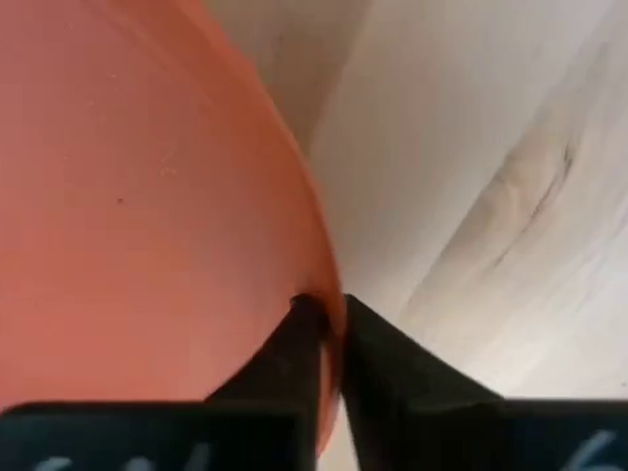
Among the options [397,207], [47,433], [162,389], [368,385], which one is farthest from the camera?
[162,389]

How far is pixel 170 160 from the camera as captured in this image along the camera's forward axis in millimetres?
94

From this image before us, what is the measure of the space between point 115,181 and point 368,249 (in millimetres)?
64

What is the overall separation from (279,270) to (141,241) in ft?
0.117

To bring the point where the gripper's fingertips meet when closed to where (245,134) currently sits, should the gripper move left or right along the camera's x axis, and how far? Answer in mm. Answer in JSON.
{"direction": "left", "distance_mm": 20}

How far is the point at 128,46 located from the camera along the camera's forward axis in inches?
3.22

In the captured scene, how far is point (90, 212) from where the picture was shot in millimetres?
102

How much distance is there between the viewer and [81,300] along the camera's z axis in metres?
0.118

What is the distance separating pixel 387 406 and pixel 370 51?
2.59 inches

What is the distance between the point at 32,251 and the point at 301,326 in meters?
0.078

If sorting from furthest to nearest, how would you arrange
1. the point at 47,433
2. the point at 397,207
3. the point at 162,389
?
the point at 162,389 → the point at 397,207 → the point at 47,433

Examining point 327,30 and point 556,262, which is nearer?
point 327,30

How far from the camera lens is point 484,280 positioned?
0.114 metres

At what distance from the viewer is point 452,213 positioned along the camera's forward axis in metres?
0.103

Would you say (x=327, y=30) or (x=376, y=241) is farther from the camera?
(x=376, y=241)

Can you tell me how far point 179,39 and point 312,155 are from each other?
0.118ft

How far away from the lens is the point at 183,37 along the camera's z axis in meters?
0.082

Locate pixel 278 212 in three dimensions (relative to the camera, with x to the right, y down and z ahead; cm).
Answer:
(-0.9, -0.5, 10.0)

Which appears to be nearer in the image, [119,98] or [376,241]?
[119,98]

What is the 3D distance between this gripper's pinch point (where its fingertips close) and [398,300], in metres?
0.021

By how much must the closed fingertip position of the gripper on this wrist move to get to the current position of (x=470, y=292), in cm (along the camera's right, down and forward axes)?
(3.7, -0.4, 0.7)

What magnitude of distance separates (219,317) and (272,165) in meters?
0.048

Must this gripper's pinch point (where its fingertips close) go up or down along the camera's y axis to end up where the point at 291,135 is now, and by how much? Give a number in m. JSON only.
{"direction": "up", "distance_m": 0.041}

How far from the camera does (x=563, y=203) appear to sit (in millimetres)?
101

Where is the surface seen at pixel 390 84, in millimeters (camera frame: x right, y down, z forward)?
(16, -31, 88)

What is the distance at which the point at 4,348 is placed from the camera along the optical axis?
0.130 metres

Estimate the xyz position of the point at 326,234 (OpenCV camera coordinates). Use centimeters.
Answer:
(0.3, 0.0, 10.4)
